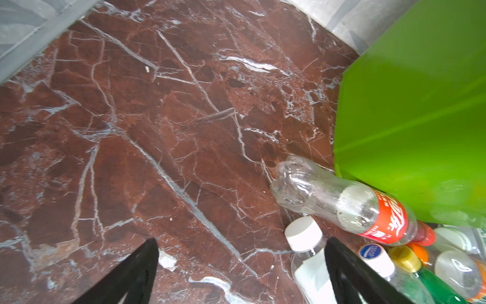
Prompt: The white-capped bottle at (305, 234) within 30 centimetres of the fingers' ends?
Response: Yes

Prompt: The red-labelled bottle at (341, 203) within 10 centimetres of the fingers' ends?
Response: No

